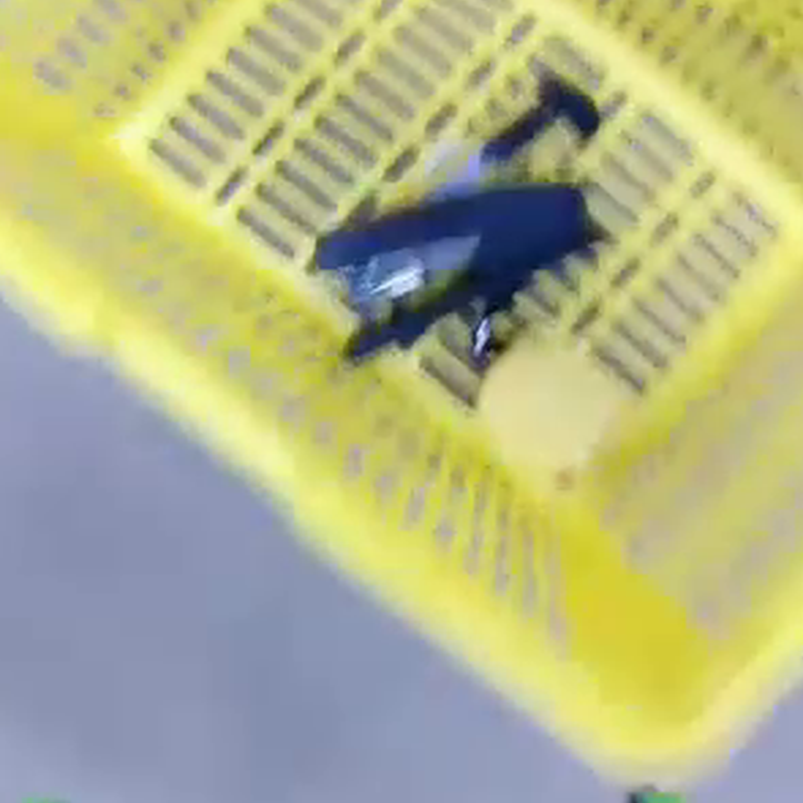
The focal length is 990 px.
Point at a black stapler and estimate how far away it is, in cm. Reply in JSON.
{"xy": [453, 249], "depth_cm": 38.5}
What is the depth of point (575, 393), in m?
0.43
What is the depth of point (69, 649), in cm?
48.0
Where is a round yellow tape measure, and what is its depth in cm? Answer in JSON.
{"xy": [548, 406], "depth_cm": 43.0}
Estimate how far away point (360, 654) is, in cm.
46.5
